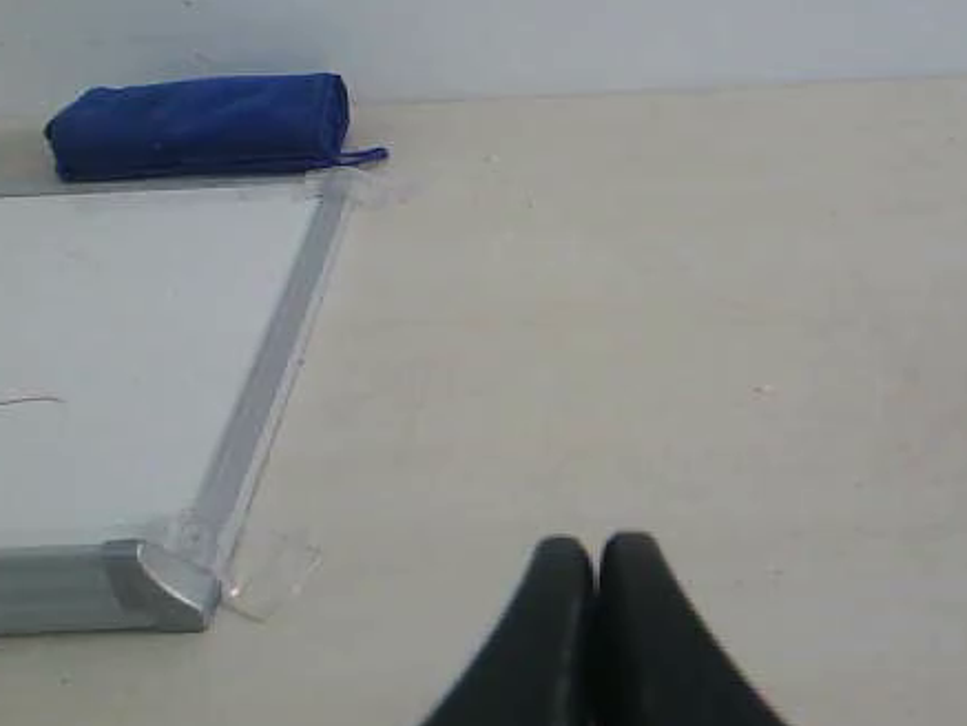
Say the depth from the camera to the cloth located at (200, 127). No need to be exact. 57 cm.
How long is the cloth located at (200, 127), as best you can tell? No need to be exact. 16 cm.
